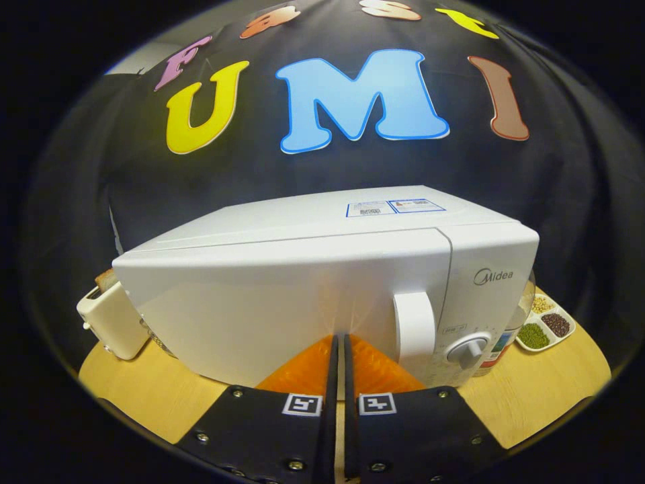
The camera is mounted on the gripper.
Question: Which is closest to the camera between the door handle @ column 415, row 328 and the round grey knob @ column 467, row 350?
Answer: The closer one is the door handle.

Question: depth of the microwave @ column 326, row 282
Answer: Approximately 11.1 centimeters.

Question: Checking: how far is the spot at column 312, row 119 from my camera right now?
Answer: Roughly 39.1 centimeters from the viewpoint.

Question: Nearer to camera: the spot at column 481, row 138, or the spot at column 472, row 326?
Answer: The spot at column 472, row 326 is closer.

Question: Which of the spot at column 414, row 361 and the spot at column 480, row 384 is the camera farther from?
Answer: The spot at column 480, row 384 sits farther back.

